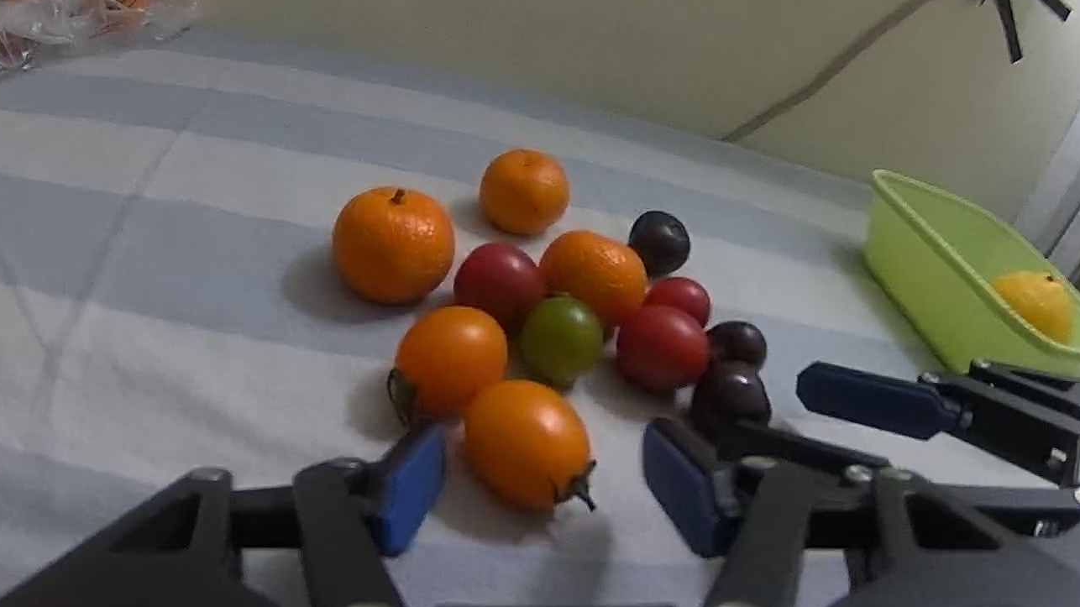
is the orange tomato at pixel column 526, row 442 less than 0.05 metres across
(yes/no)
Yes
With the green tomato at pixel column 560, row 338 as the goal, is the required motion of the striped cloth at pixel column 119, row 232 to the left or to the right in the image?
Right
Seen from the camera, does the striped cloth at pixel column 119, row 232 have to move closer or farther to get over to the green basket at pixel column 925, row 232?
Farther
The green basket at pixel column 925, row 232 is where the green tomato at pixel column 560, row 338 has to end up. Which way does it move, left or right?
Right
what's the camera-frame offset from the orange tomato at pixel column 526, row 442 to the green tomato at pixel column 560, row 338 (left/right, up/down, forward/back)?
Right: 0.008 metres, up: 0.021 metres and forward: 0.040 metres
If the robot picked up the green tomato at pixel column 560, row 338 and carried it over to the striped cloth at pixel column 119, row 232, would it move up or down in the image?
Up
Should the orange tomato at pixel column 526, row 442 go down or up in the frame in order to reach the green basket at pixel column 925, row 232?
Up
